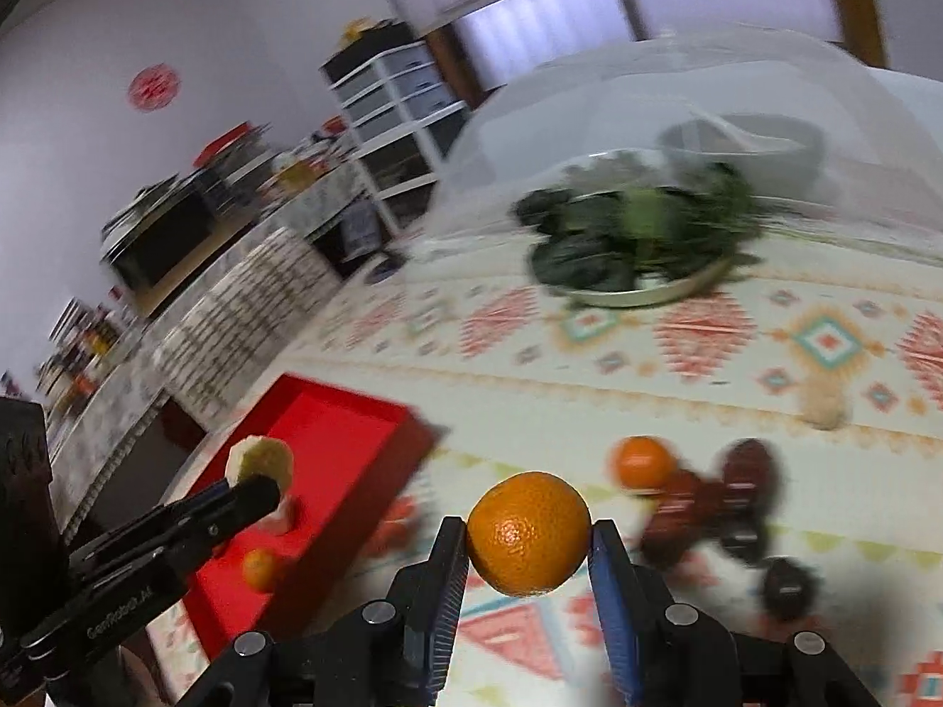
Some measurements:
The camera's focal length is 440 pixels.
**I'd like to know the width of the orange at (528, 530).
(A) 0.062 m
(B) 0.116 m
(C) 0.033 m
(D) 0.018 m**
(C) 0.033 m

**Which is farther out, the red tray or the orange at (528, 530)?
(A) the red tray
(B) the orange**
(A) the red tray

